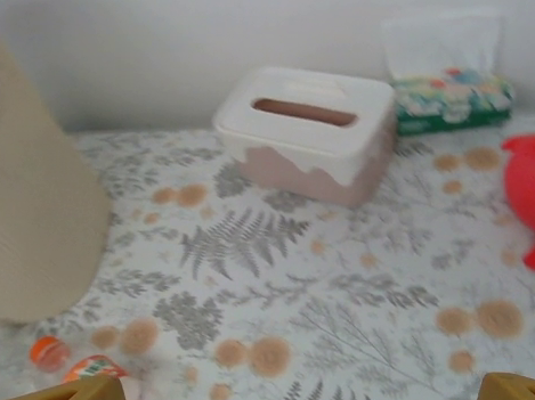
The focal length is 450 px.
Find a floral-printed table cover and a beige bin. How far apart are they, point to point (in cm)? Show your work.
Floral-printed table cover: at (318, 340), depth ~ 43.2 cm
Beige bin: at (22, 209), depth ~ 42.0 cm
Offset across the image ~ 30.7 cm
Depth offset = 43.2 - 42.0 = 1.2 cm
Distance = sqrt(offset across the image**2 + depth offset**2) = sqrt(30.7**2 + 1.2**2) = 30.7 cm
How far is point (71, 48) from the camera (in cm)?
65.1
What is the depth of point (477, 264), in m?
0.445
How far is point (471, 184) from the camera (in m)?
0.503
